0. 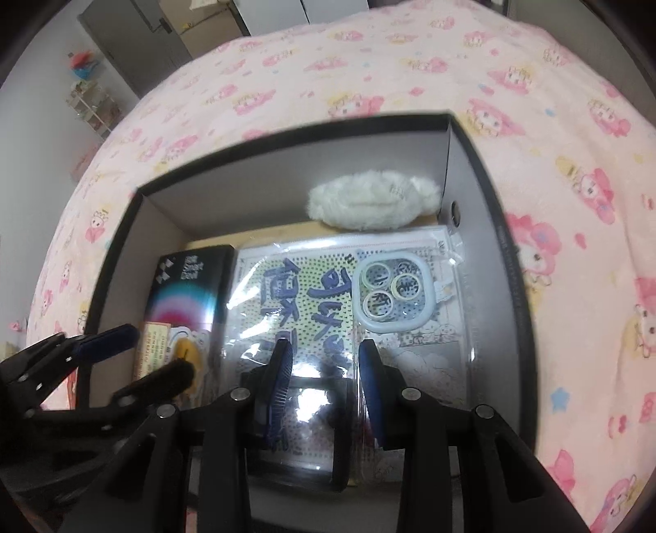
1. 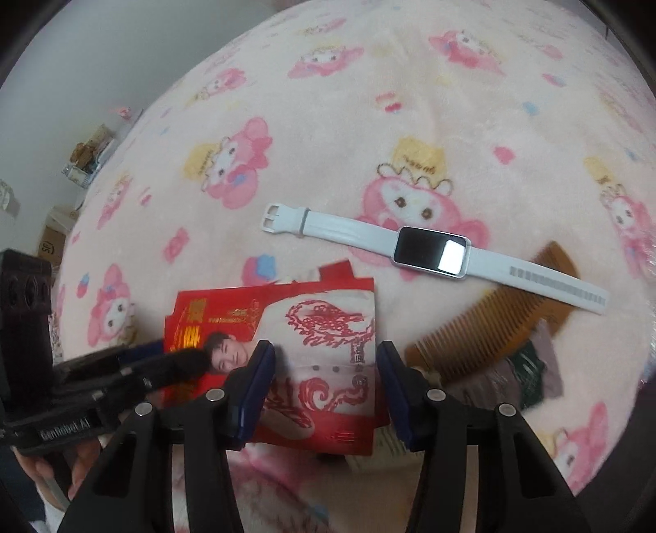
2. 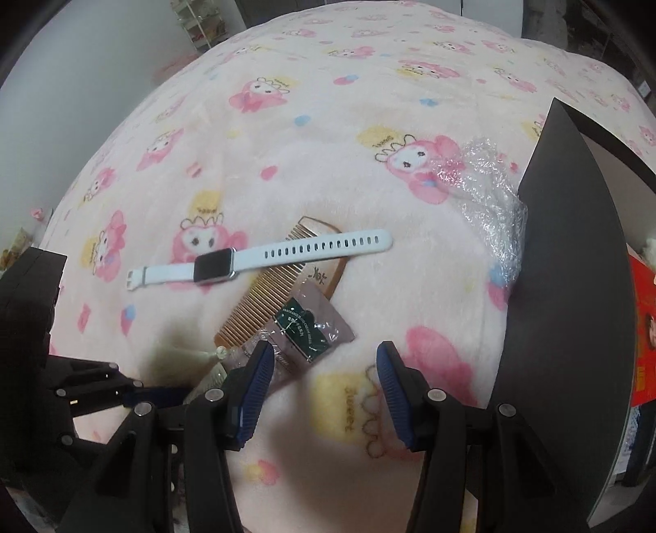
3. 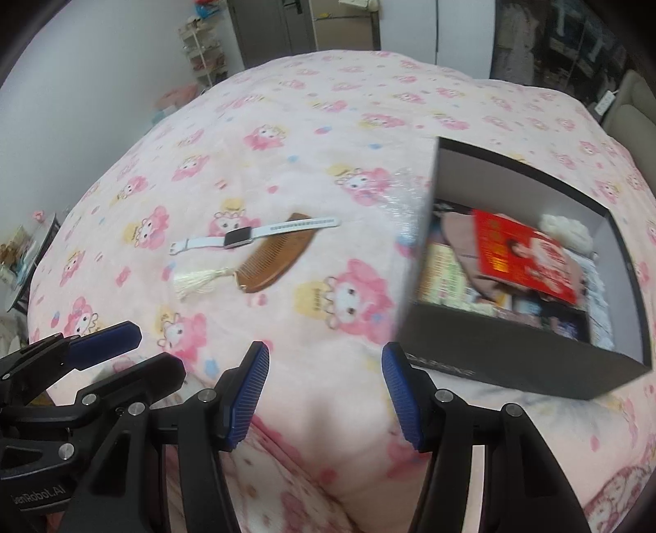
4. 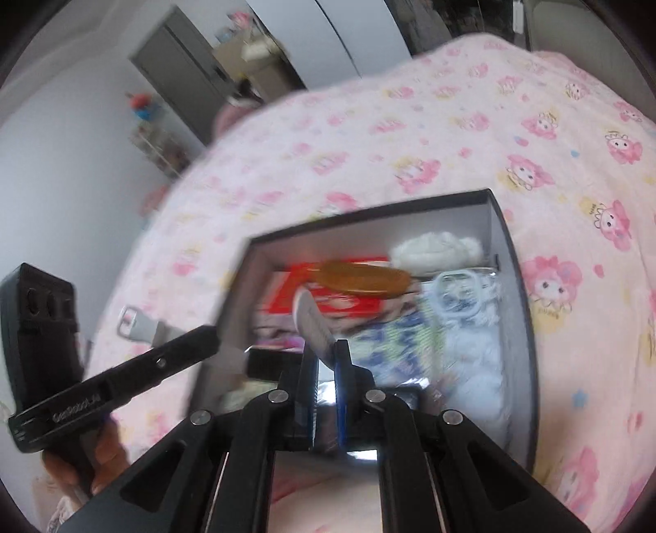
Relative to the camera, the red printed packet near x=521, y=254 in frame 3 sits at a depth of 20.5 cm.
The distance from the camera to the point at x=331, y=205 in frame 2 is 18.2 cm.
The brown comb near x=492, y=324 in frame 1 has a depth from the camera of 10.9 cm.
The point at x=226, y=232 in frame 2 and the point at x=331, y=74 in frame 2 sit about 27.4 cm from each other.
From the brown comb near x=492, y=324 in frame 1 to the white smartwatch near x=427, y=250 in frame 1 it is 5.4 cm.
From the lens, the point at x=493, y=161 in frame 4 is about 30.8 cm away.
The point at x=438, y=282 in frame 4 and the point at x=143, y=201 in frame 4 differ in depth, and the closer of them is the point at x=438, y=282 in frame 4.
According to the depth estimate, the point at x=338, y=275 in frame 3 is 27.1 cm from the camera.
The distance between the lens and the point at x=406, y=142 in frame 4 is 43.5 cm.
